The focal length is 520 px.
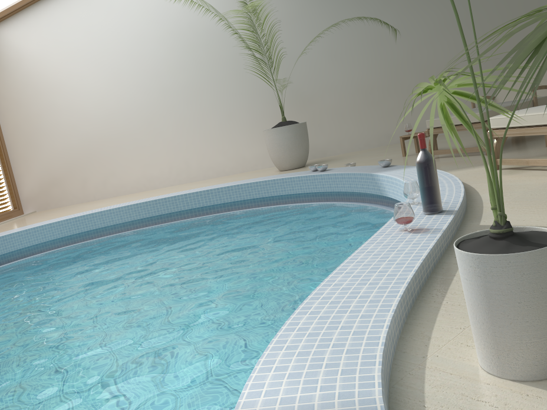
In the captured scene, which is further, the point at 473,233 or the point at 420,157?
the point at 420,157

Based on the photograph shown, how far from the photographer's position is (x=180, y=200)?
651 centimetres

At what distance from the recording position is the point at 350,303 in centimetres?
176

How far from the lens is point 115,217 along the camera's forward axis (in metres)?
6.45

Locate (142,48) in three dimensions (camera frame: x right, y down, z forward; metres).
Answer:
(-2.17, -2.60, 8.58)

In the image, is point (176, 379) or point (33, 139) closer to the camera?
point (176, 379)

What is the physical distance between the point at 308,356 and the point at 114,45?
8.25 meters

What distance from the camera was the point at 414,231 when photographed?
8.30 feet

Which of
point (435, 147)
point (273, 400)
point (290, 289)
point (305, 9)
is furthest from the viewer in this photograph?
point (305, 9)

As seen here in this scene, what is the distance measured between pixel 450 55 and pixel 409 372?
7.86m

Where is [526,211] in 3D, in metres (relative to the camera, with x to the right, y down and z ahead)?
(1.35, 0.04, 2.81)

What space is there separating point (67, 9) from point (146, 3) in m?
1.33

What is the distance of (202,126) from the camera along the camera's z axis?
8.73 m

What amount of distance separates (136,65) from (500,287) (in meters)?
8.30

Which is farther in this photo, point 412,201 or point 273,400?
point 412,201

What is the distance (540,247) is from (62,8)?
902 cm

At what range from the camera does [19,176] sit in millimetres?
9054

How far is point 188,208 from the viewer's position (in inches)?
257

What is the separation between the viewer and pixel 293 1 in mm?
8328

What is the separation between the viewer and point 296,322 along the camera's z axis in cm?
169

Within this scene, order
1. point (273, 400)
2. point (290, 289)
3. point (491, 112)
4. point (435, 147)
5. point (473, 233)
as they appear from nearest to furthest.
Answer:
1. point (273, 400)
2. point (473, 233)
3. point (290, 289)
4. point (491, 112)
5. point (435, 147)

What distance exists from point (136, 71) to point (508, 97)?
5689mm

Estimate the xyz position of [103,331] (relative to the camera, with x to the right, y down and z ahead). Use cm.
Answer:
(-98, 73, 298)
